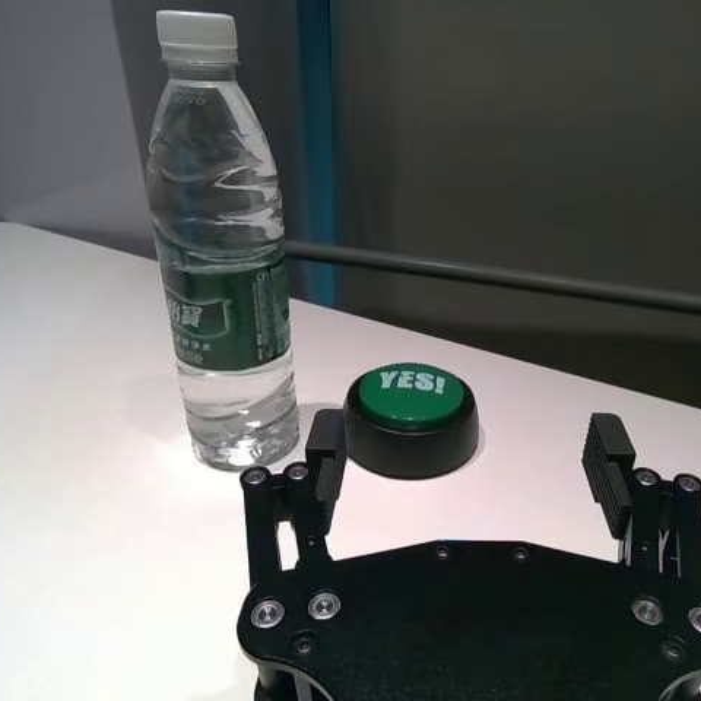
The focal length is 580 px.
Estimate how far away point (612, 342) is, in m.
0.90
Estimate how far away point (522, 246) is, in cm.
85.9
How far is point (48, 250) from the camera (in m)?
0.64
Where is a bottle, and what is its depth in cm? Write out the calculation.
Pixel: (212, 178)
Edge pixels: (157, 247), (283, 228)
Apparent size = sqrt((283 - 157)**2 + (247 - 228)**2) = 127 px
Actual size ~ 5.5 cm
Distance = focal length * actual size / apparent size = 580 * 5.5 / 127 = 25.1 cm
